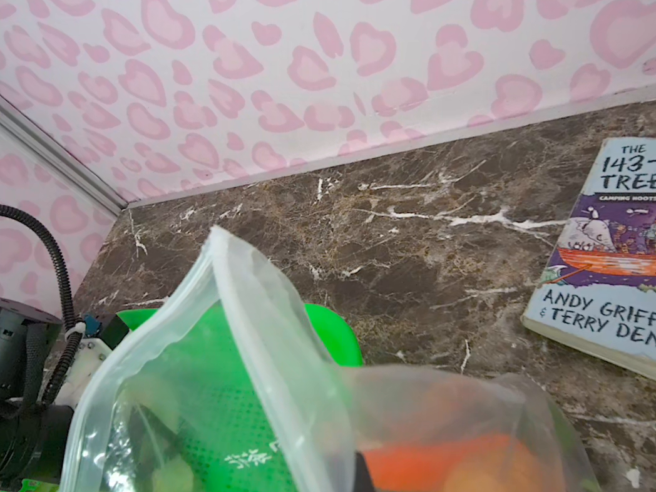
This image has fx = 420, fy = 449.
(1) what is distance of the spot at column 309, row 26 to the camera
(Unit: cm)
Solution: Close to 50.0 centimetres.
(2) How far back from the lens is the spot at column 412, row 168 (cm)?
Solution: Depth: 53.6 centimetres.
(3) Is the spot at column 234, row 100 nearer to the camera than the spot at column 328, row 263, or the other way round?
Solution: The spot at column 328, row 263, by the look of it.
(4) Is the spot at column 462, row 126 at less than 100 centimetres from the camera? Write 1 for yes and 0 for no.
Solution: 1
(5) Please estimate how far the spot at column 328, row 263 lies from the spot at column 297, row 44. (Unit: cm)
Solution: Around 25.9 centimetres.
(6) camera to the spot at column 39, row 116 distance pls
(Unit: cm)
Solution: Approximately 74.5 centimetres.
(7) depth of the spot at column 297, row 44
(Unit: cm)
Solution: About 52.2 centimetres.
